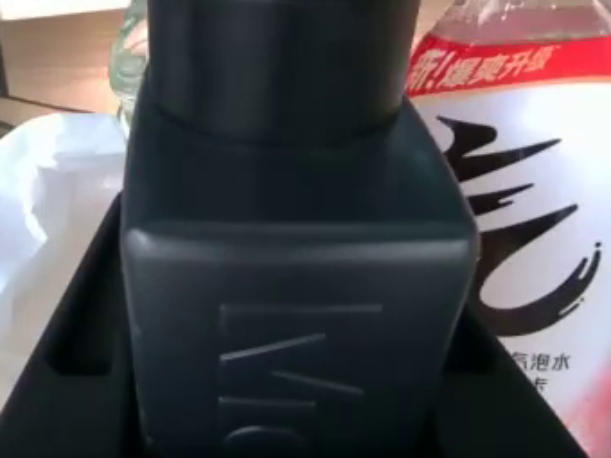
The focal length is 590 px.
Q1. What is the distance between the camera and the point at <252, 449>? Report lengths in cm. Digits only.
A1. 7.4

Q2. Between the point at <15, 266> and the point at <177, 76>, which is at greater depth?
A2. point at <15, 266>

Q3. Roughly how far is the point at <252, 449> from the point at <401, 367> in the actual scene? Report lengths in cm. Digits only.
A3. 2.2

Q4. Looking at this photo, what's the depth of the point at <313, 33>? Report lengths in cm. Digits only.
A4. 6.2

